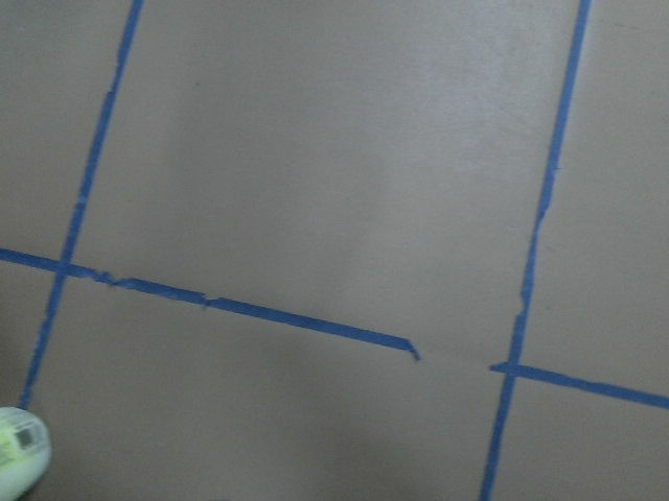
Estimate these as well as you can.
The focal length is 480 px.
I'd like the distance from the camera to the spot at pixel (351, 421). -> 40.4 cm.
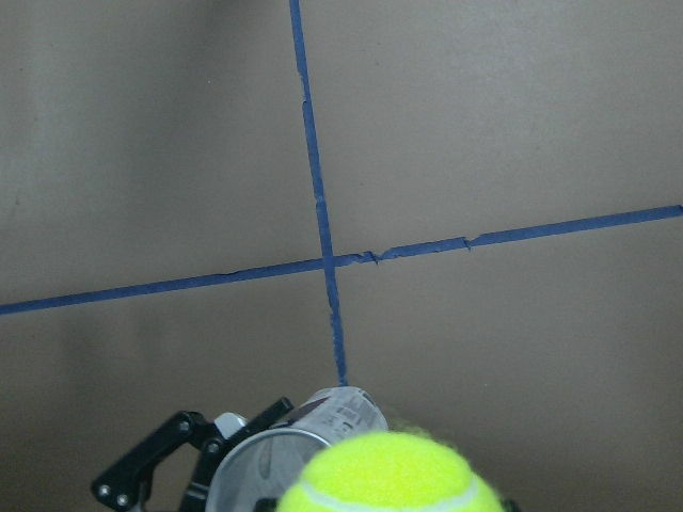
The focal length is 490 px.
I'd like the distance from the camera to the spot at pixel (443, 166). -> 45.2 cm.
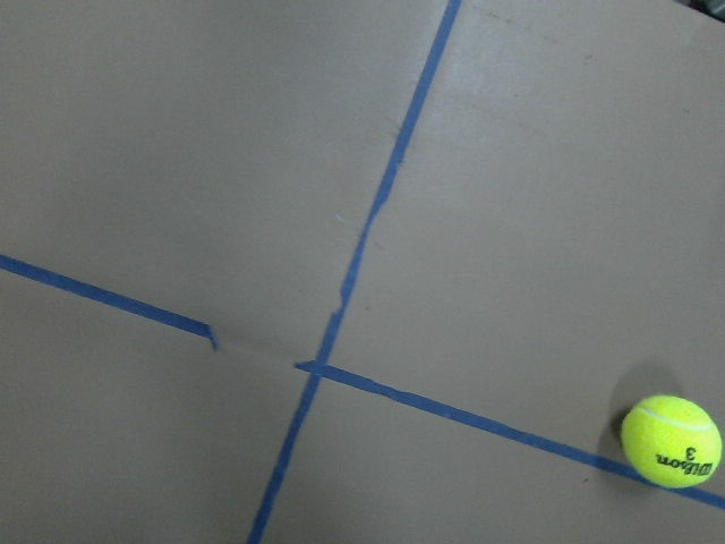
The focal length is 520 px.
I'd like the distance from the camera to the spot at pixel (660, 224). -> 44.7 cm.
